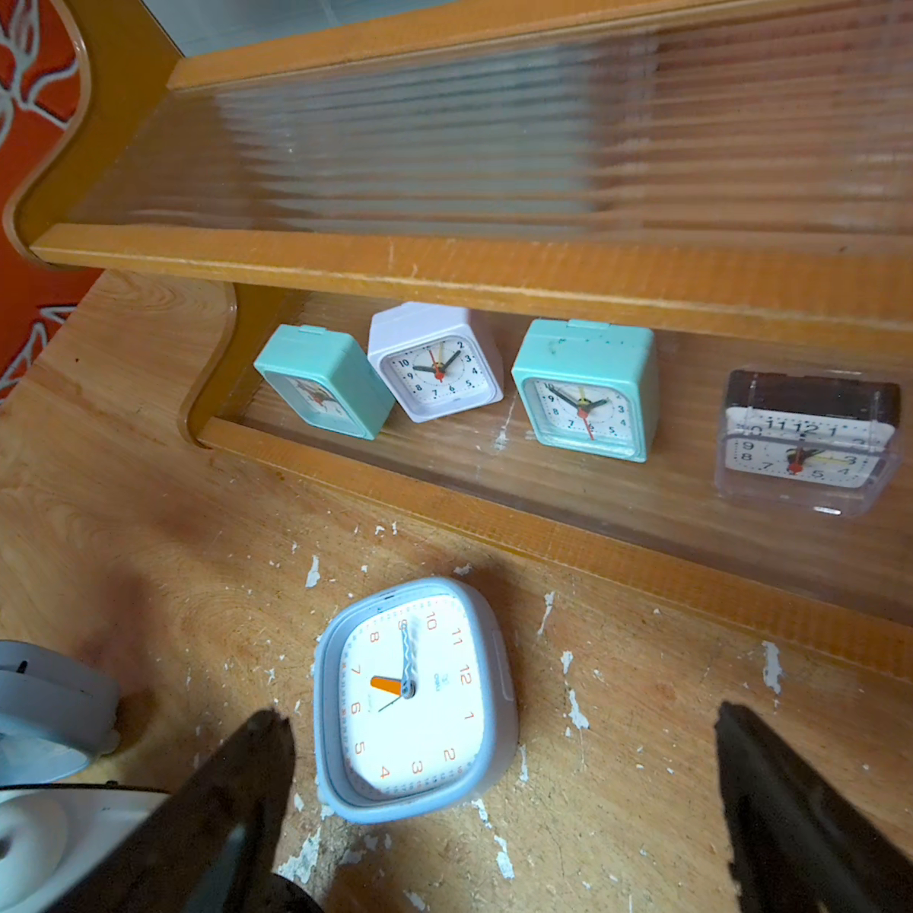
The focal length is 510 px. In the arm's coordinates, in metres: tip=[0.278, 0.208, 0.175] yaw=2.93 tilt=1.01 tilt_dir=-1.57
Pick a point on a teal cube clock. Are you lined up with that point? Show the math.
Teal cube clock: at (310, 363)
Where the gripper would land if it went straight down: (619, 748)
Error right in the picture: about -0.141 m
Error up in the picture: about 0.174 m
Picture right, in the arm's axes = (cos(yaw), sin(yaw)) = (cos(2.93), sin(2.93)) = (-0.978, 0.210)
Picture up, in the arm's axes = (-sin(yaw), cos(yaw)) = (-0.210, -0.978)
Move = error right * picture right + error up * picture up = -0.141 * (-0.978, 0.210) + 0.174 * (-0.210, -0.978) = (0.101, -0.200) m
Goal = tip + move = (0.278, 0.208) + (0.101, -0.200) = (0.379, 0.008) m
Length of the move = sqrt(0.101^2 + (-0.200)^2) = 0.224 m
Lined up (within 0.02 m)? 0.224 >= 0.02, so no
